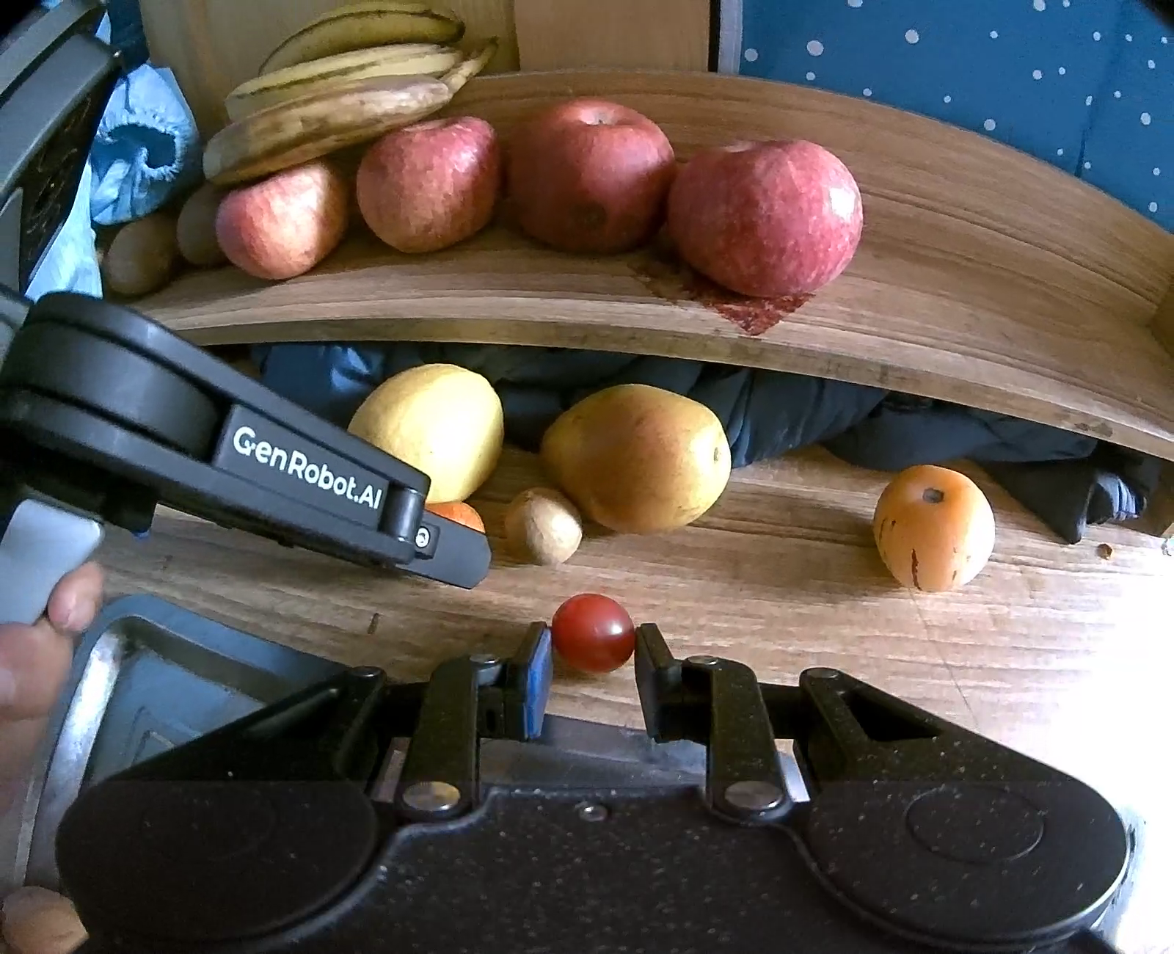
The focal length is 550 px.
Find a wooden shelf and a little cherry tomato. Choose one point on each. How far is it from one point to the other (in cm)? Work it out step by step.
Wooden shelf: pixel (954, 243), depth: about 19.8 cm
Little cherry tomato: pixel (593, 632), depth: about 13.7 cm
Offset in the image plane: about 23.3 cm
Depth offset = 19.8 - 13.7 = 6.1 cm
Distance = sqrt(offset in the image plane^2 + depth offset^2) = sqrt(23.3^2 + 6.1^2) = 24.1 cm
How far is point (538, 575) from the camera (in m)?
0.19
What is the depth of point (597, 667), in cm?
13.9
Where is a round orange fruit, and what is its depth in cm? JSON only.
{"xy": [934, 528], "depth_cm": 15.4}
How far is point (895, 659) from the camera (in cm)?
16.2
